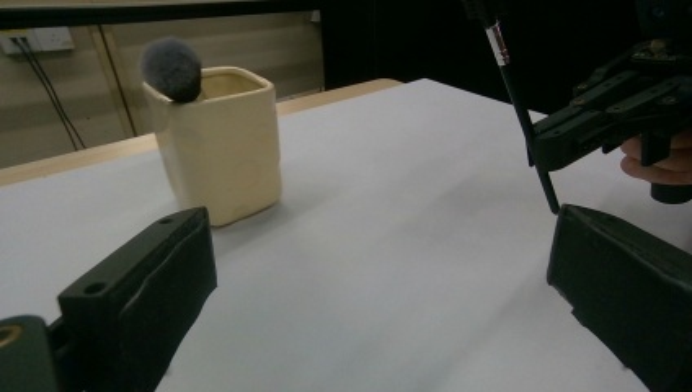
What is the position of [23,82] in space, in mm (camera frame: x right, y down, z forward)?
(-995, -349, 1084)

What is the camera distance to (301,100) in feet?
2.038

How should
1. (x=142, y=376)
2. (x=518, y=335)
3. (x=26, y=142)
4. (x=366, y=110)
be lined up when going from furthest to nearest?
1. (x=26, y=142)
2. (x=366, y=110)
3. (x=518, y=335)
4. (x=142, y=376)

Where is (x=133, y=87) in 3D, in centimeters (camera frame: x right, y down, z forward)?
(-80.0, -40.7, 131.8)

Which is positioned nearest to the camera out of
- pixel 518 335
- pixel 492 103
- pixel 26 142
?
pixel 518 335

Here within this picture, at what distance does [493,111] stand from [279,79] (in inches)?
55.92

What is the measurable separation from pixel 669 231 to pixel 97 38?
152.0cm

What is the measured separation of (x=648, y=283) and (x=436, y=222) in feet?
0.823

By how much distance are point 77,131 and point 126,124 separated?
16.0 centimetres

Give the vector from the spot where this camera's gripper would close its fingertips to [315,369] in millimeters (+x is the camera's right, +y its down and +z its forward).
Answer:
(-27, 90, 84)

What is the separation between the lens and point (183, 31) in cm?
135.5

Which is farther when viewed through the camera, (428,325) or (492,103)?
(492,103)

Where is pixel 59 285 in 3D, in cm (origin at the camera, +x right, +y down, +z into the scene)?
(-19.7, 6.1, 24.1)

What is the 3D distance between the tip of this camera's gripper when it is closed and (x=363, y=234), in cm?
18.5

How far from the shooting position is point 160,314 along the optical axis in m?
0.068

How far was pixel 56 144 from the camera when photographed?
3.954ft

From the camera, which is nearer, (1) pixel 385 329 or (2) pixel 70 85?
(1) pixel 385 329

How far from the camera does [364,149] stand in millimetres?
427

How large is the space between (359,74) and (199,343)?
4.845 ft

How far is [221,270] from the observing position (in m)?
0.256

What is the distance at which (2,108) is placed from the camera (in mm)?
1077

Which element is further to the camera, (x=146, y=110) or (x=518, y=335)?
(x=146, y=110)

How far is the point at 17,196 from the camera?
324mm

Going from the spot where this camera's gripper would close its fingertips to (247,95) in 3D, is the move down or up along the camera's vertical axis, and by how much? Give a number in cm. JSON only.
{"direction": "up", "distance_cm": 7.9}

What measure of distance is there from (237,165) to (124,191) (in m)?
0.144

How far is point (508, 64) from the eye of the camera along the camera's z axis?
0.571 ft

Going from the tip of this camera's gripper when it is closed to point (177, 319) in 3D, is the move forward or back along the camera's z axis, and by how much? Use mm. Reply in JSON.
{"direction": "back", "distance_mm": 41}
